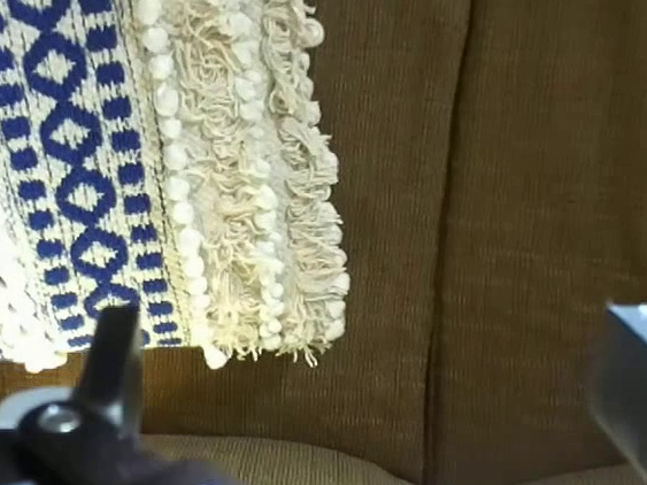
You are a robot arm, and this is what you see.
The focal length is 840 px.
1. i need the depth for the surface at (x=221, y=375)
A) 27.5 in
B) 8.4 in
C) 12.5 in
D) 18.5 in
A
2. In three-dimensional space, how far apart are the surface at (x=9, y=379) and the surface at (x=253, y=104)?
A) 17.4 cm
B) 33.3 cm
B
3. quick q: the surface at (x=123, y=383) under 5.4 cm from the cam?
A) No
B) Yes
A
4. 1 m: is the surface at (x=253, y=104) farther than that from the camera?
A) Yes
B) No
B
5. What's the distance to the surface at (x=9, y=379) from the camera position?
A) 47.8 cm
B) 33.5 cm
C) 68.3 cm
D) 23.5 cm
C
